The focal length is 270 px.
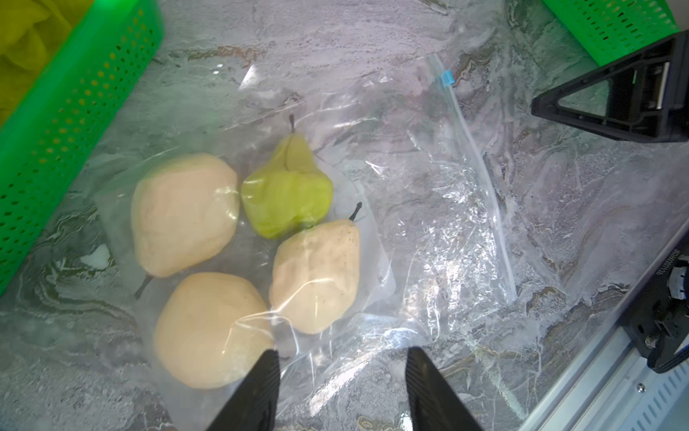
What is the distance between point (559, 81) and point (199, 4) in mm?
411

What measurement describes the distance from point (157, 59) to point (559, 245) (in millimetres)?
460

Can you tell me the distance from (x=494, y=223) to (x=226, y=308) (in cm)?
27.7

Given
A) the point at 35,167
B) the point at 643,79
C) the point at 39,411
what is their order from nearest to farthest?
1. the point at 35,167
2. the point at 643,79
3. the point at 39,411

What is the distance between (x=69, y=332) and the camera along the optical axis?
0.22 m

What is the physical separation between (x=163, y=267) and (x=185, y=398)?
0.12 m

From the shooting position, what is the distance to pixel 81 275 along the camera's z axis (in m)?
0.23

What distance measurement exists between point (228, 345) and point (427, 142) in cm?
25.2

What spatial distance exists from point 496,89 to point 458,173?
0.11m

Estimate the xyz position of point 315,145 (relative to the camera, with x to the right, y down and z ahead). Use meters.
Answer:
(-0.029, -0.065, 0.267)

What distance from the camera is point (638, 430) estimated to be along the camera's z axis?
32.0 cm

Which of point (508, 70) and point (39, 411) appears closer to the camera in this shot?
point (39, 411)

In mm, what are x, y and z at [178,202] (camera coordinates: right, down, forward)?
(-112, -8, 182)

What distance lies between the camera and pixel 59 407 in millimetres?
219

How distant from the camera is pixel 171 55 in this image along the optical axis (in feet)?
0.81

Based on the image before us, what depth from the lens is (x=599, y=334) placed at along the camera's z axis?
320 mm

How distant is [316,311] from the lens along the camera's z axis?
7.89 inches

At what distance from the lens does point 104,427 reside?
0.736 feet

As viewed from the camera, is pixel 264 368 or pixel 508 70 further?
pixel 508 70

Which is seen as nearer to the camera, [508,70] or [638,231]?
[508,70]

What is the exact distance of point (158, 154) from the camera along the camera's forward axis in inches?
9.47

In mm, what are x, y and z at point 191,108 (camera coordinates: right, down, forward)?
(-142, -93, 247)

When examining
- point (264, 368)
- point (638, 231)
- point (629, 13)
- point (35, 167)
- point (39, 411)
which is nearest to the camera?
point (264, 368)
